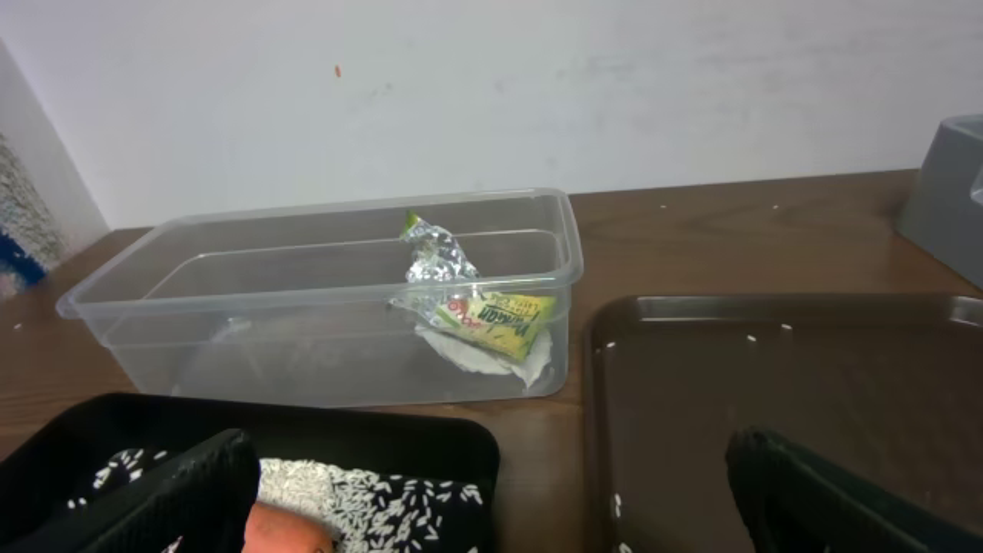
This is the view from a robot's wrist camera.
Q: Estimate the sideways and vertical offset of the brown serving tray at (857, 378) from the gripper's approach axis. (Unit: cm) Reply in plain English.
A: You'd move 23.0 cm right and 12.3 cm down.
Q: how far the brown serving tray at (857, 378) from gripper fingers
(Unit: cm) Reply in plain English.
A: My estimate: 31.9 cm.
